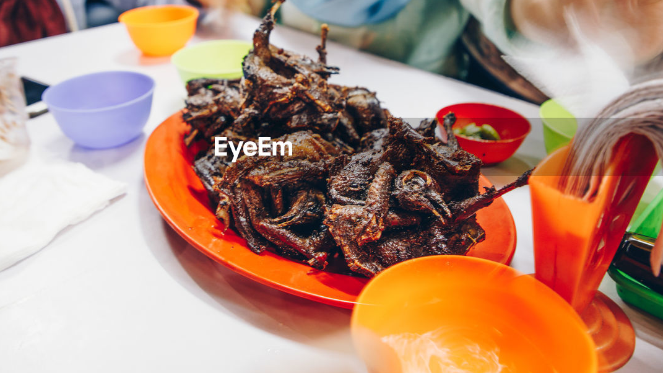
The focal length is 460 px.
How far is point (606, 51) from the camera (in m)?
0.222
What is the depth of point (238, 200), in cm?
35.6
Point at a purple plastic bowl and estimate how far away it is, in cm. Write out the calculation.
Position in the image: (101, 107)
Edge pixels: (51, 111), (151, 102)
Apparent size = sqrt((151 - 51)^2 + (111 - 102)^2) = 100 px
Actual size: about 11.1 cm
Distance = focal length * actual size / apparent size = 460 * 11.1 / 100 = 51.1 cm
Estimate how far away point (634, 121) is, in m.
0.211
